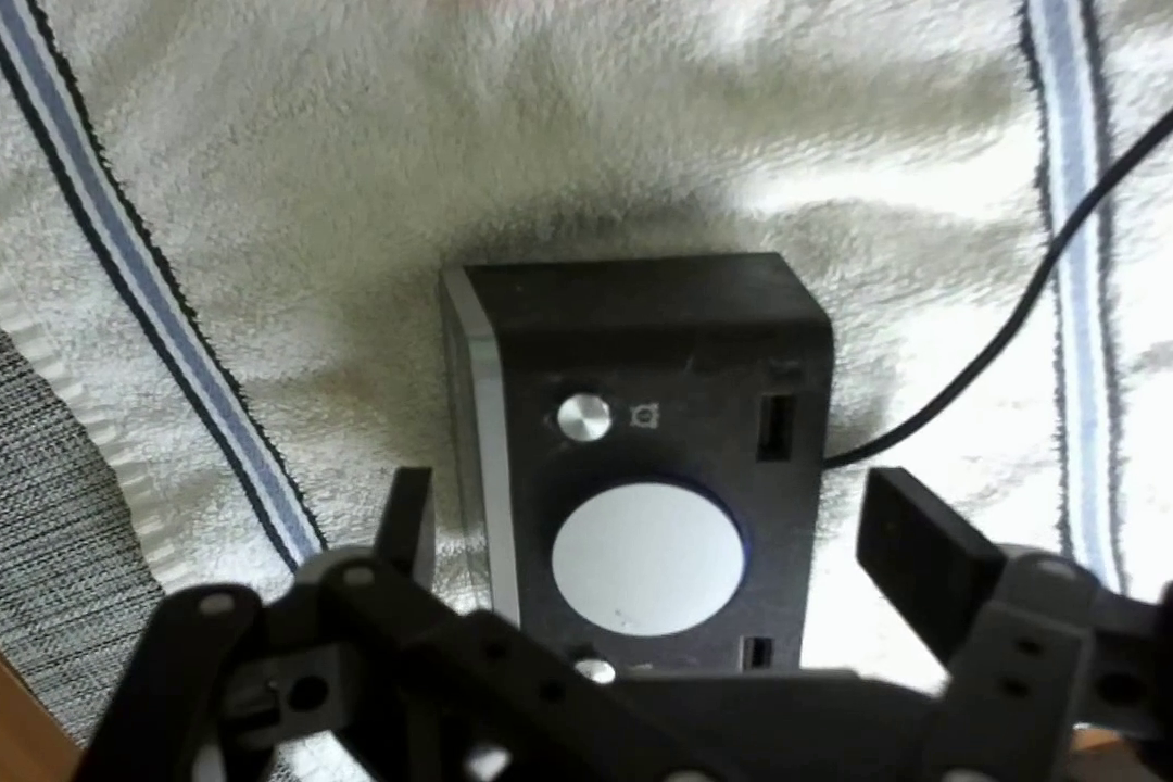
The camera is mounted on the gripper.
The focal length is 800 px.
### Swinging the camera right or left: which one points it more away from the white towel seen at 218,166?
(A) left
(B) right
B

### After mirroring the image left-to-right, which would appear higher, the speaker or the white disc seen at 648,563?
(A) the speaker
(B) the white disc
A

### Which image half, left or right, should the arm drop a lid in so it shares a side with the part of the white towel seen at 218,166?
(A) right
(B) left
B

